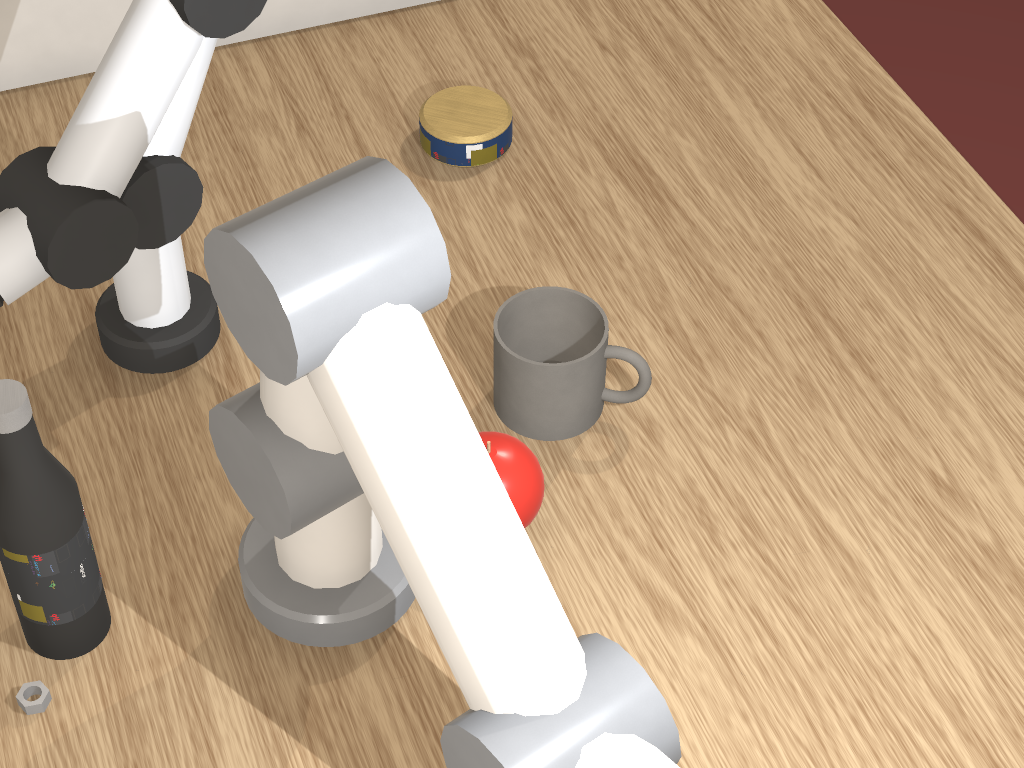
1. What's the camera depth reading for the mug seen at (x=556, y=387)?
A) 4.3 ft
B) 2.4 ft
C) 7.5 ft
D) 13.2 ft
A
2. The bottle seen at (x=46, y=540) vs the can seen at (x=465, y=126): is the first one nearer the camera?
A) No
B) Yes
B
3. Tell me the distance between the bottle seen at (x=46, y=540) and the can seen at (x=465, y=126).
A) 0.8 ft
B) 2.0 ft
C) 1.3 ft
B
4. Tell me how far into the scene the surface at (x=240, y=649) sits, measured from the camera.
A) 4.0 ft
B) 6.6 ft
C) 2.4 ft
A
5. How far back from the lens is the nut seen at (x=31, y=691)?
A) 8.0 ft
B) 3.9 ft
B
6. How far off is the surface at (x=256, y=437) from whoever took this picture?
A) 3.6 ft
B) 6.8 ft
C) 13.1 ft
A
7. How do the surface at (x=431, y=555) and the surface at (x=495, y=357) compare, which is closer to the camera?
A) the surface at (x=431, y=555)
B) the surface at (x=495, y=357)
A
